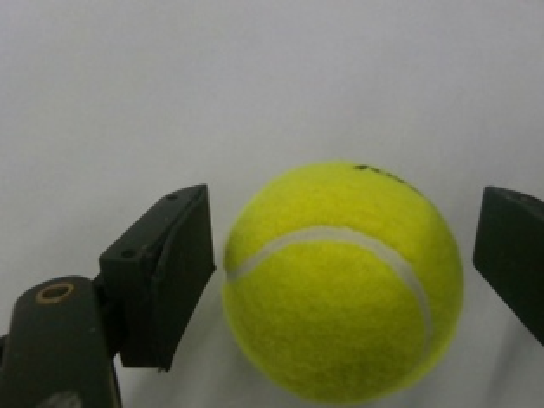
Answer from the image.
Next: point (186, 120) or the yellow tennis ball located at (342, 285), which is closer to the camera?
The yellow tennis ball located at (342, 285).
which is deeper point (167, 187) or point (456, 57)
Point (456, 57).
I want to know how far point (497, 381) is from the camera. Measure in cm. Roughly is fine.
Around 14cm.
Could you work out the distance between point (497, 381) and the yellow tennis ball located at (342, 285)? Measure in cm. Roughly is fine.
Around 12cm.
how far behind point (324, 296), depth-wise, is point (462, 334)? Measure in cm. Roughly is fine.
Around 7cm.
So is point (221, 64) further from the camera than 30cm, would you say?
No.
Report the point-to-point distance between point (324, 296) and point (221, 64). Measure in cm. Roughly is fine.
Around 13cm.
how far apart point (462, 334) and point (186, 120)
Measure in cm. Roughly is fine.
Around 14cm.
